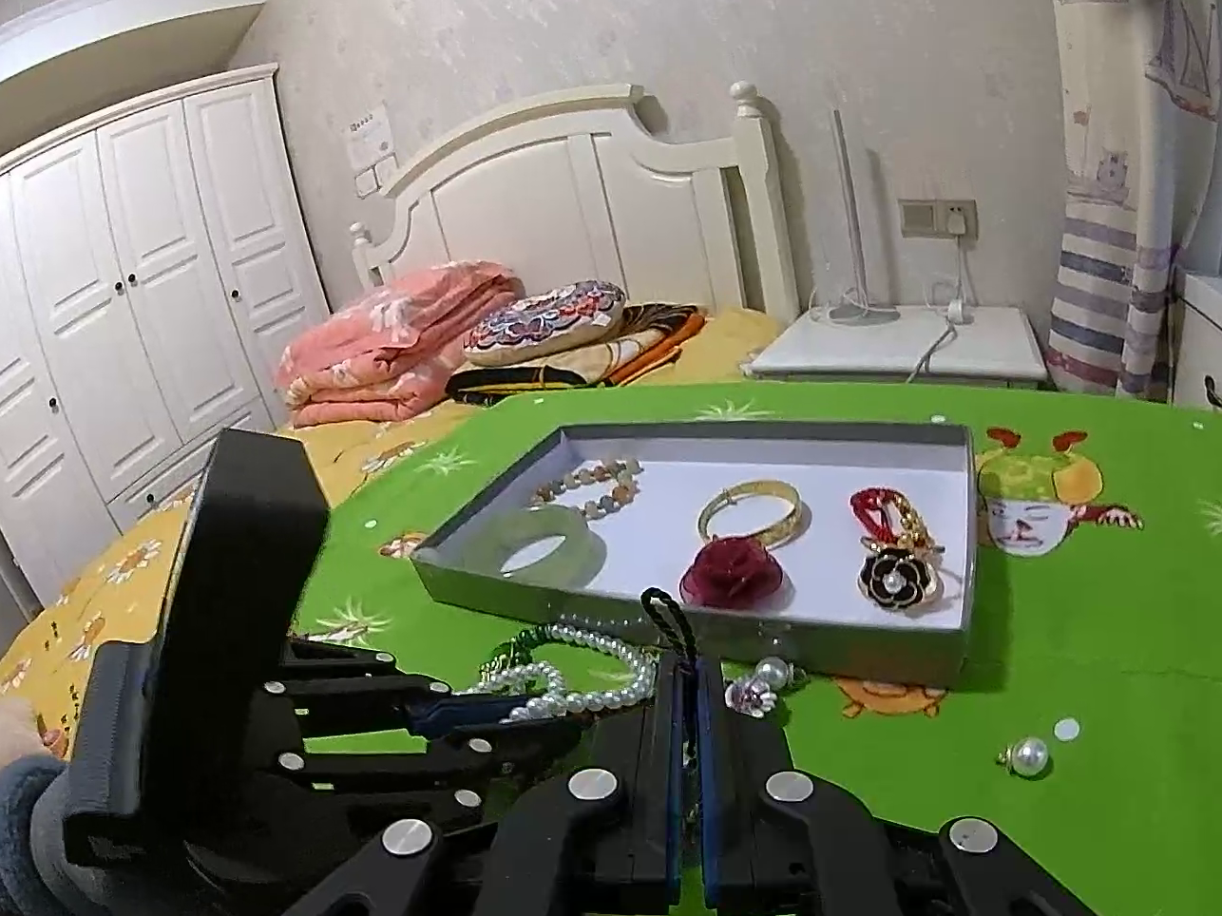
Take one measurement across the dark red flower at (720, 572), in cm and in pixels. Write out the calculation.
Real size ≈ 4.5 cm
Edges: (686, 572), (782, 572)
Size in the image = 782 − 686 = 96 px
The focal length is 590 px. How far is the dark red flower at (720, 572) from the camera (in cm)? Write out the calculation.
Distance = focal length × real size ÷ size in the image = 590 × 4.5 ÷ 96 = 27.7 cm
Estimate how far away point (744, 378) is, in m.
1.053
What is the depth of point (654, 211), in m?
1.297
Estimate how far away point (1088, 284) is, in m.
0.737
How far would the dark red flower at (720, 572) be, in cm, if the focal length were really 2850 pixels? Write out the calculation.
Distance = focal length × real size ÷ size in the image = 2850 × 4.5 ÷ 96 = 133.6 cm
